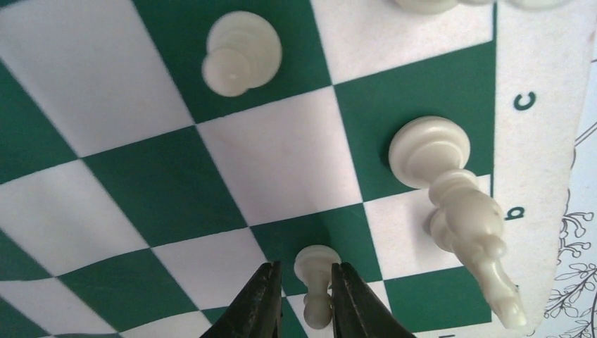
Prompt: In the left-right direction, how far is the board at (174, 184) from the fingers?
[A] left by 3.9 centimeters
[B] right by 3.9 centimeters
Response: A

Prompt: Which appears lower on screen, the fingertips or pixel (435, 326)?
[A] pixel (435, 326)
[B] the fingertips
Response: A

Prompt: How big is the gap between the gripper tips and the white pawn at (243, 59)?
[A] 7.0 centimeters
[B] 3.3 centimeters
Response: A

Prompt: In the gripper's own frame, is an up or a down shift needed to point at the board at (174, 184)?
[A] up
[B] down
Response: A

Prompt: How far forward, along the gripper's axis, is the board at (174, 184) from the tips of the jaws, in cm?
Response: 0.8 centimeters

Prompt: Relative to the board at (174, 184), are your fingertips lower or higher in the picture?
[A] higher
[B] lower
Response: B

